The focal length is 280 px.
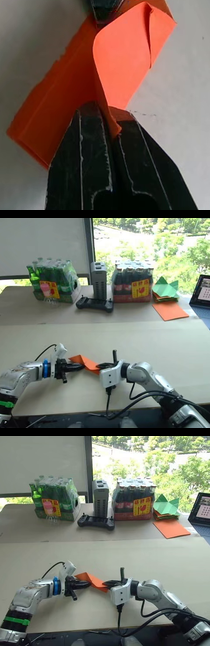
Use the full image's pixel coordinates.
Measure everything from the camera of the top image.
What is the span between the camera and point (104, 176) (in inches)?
2.49

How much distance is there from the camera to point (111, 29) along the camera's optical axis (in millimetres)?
112

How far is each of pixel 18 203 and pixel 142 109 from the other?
8.0 centimetres

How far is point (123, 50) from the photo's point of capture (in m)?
0.121

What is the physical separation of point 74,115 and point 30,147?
1.7 centimetres

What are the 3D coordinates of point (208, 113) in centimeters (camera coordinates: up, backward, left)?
(-0.6, -21.0, -7.4)

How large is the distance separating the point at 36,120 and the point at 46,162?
14 mm

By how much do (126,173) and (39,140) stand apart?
3.7cm

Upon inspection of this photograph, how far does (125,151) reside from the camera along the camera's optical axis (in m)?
0.071

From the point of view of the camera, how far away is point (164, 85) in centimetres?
17.0

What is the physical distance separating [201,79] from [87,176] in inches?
6.92

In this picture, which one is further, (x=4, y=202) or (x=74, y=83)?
(x=74, y=83)

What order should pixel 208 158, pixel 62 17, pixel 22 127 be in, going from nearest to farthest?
1. pixel 22 127
2. pixel 62 17
3. pixel 208 158

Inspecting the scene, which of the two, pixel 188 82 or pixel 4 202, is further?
pixel 188 82

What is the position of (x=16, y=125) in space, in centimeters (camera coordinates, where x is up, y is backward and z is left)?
(-0.6, -8.8, 2.8)

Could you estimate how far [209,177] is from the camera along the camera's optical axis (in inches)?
7.24

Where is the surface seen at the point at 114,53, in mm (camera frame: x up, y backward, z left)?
(21, -115, -4)

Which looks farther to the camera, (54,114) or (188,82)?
(188,82)

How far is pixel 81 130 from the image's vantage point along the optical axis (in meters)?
0.081

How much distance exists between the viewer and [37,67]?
99 mm

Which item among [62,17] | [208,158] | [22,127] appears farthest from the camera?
[208,158]

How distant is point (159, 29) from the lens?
141 mm

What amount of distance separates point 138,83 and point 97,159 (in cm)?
7.6
